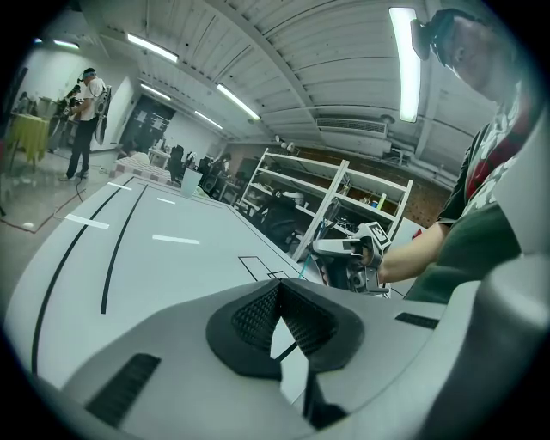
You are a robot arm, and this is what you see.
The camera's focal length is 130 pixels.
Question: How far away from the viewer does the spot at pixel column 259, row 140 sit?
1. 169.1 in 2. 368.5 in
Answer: 1. 169.1 in

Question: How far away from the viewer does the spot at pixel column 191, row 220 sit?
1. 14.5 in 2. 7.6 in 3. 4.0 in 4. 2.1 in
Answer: 1. 14.5 in

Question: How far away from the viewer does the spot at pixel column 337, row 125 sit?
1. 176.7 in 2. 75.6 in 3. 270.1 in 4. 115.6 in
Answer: 2. 75.6 in

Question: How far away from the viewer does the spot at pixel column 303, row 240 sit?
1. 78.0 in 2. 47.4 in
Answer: 1. 78.0 in

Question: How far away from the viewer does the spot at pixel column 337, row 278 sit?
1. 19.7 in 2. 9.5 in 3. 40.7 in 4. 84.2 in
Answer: 2. 9.5 in

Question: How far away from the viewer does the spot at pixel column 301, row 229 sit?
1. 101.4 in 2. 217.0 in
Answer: 1. 101.4 in

